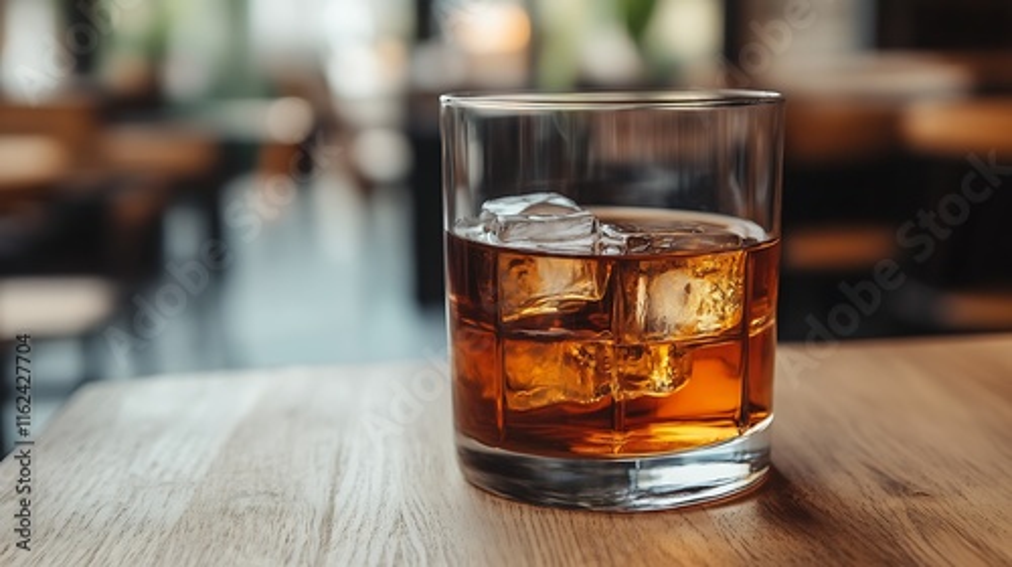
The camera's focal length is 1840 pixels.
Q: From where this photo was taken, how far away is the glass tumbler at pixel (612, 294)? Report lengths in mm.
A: around 424 mm
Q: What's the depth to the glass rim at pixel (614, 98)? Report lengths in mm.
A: around 447 mm
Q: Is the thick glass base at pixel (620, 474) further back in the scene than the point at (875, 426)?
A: nope
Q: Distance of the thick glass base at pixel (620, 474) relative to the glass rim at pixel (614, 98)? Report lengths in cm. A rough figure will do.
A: around 9 cm
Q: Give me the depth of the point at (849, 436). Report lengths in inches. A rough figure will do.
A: around 19 in
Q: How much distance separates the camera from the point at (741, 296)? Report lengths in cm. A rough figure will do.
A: around 44 cm
